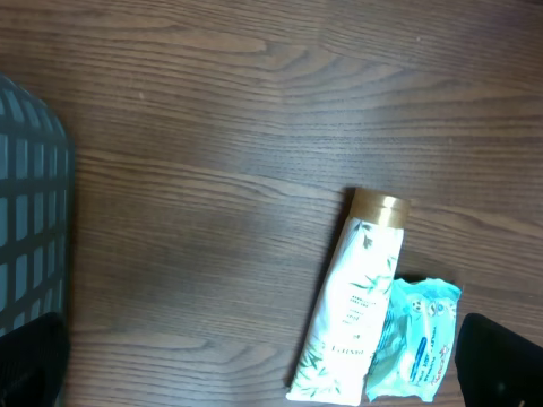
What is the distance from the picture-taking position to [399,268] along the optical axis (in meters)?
0.360

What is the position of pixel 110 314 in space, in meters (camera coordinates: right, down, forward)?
(-0.151, 0.104, 0.336)

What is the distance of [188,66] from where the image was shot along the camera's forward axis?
1.068ft

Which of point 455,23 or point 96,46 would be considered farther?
point 455,23

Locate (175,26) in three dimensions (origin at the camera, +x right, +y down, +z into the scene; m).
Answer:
(-0.085, -0.157, 0.322)

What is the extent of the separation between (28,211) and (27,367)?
0.191 meters

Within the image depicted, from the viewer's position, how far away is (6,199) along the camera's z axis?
0.659 feet

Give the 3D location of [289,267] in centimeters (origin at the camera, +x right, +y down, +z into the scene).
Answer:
(1.6, 6.1, 34.9)

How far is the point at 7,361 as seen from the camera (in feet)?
0.233

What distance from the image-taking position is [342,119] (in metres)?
0.343

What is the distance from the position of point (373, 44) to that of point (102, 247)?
1.022ft

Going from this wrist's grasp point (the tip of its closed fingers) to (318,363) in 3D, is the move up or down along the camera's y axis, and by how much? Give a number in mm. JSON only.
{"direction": "down", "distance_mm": 111}

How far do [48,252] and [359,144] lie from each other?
27.9 centimetres

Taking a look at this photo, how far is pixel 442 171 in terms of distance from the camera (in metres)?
0.357

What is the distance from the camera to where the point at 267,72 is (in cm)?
33.3

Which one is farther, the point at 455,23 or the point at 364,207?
the point at 455,23

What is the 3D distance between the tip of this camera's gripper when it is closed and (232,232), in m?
0.249

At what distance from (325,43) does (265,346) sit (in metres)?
0.290

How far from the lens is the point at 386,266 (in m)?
0.315

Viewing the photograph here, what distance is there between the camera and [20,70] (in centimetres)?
31.2

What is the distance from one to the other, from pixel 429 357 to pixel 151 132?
0.322m

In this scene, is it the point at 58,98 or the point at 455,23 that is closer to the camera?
the point at 58,98

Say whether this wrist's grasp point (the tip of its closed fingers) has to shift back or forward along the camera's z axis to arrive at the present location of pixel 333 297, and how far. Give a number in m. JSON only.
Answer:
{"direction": "forward", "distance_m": 0.231}

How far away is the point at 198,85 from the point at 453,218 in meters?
0.272

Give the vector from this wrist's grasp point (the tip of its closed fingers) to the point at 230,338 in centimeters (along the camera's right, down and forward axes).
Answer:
(-3.5, 9.5, 25.4)
